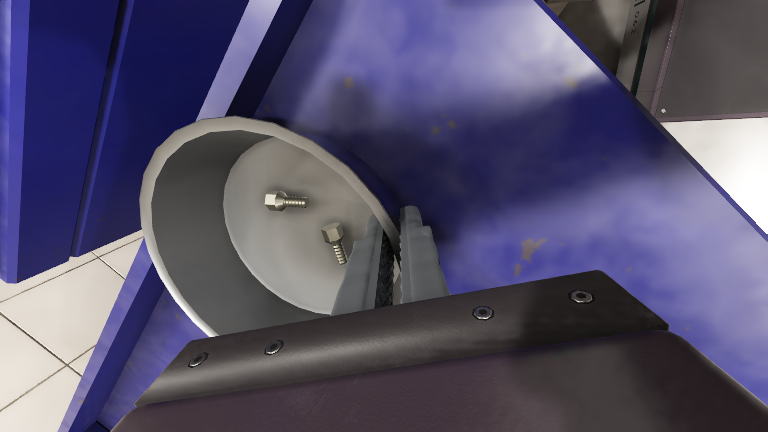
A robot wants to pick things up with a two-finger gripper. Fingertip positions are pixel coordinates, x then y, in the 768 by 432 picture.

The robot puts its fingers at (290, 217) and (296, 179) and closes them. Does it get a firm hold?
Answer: Yes

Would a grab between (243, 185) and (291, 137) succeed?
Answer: No

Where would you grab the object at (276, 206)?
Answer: [[293, 176], [293, 221]]

